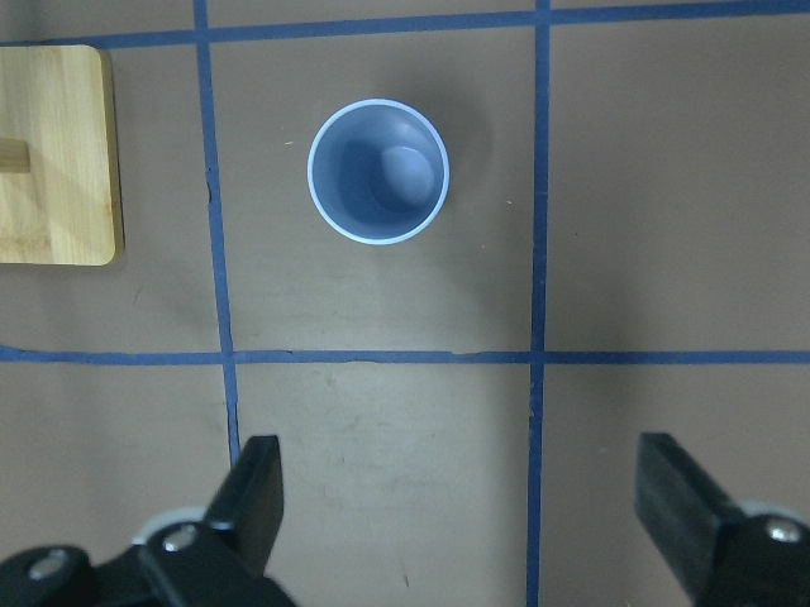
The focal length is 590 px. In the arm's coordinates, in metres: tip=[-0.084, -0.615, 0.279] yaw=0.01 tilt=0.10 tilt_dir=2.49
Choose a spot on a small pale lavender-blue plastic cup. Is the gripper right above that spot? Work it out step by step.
Small pale lavender-blue plastic cup: at (377, 170)
Where the gripper would land: (470, 298)
Gap right in the image ≈ -0.065 m
Gap up in the image ≈ 0.094 m
Image right, in the arm's axes = (cos(yaw), sin(yaw)) = (cos(0.01), sin(0.01)) = (1.000, 0.010)
Image up, in the arm's axes = (-sin(yaw), cos(yaw)) = (-0.010, 1.000)
Move = gap right · image right + gap up · image up = -0.065 · (1.000, 0.010) + 0.094 · (-0.010, 1.000) = (-0.066, 0.093) m
Goal = tip + move = (-0.084, -0.615) + (-0.066, 0.093) = (-0.150, -0.522) m
Length of the move = √((-0.066)² + 0.093²) = 0.114 m
Lined up (within 0.02 m)? 0.114 ≥ 0.02, so no
